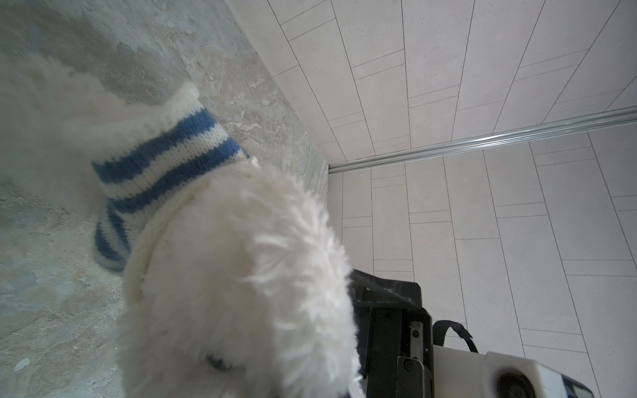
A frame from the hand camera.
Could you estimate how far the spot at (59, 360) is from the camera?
0.208 m
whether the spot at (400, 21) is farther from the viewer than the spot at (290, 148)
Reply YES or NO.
NO
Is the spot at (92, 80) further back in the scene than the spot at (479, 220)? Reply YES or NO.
NO
